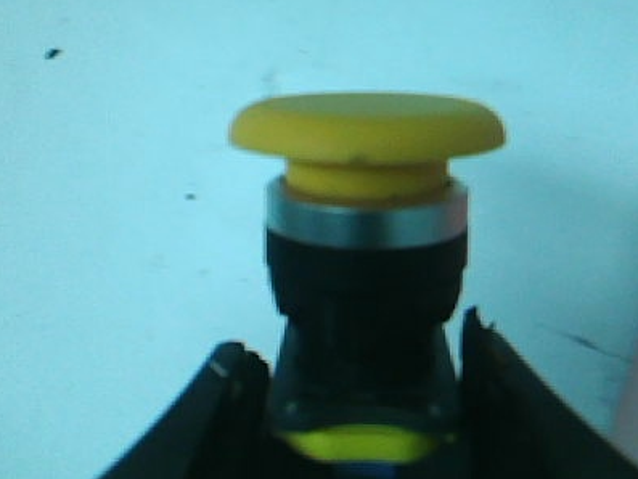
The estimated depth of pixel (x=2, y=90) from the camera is 0.332 metres.
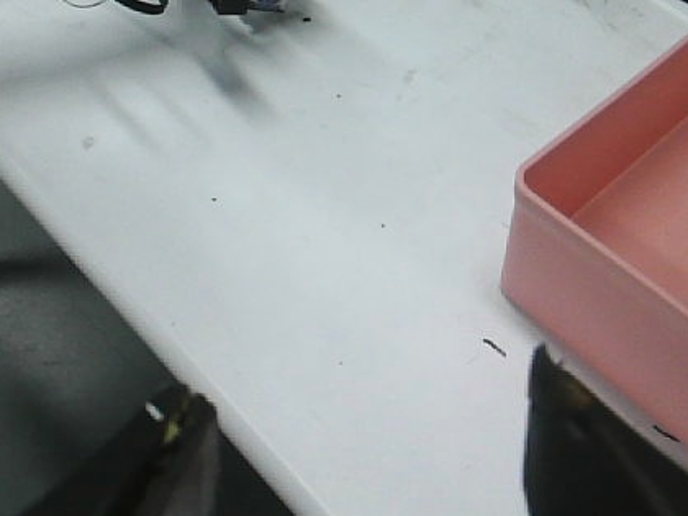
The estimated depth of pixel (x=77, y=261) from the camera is 0.489 metres.
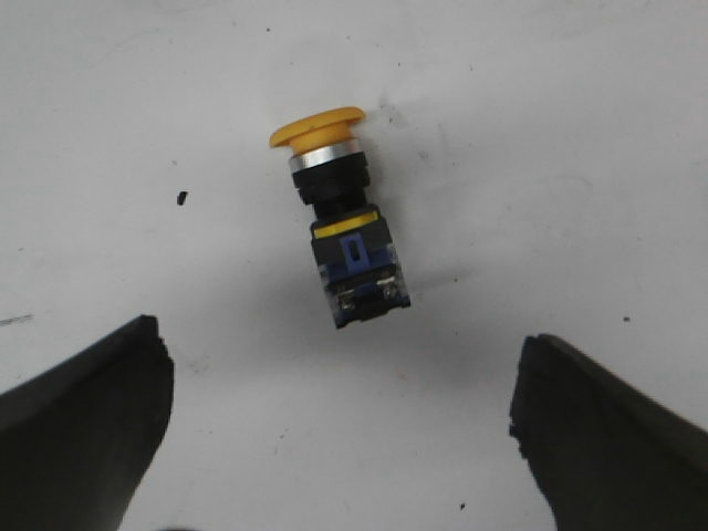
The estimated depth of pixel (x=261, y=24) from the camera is 0.224 metres.
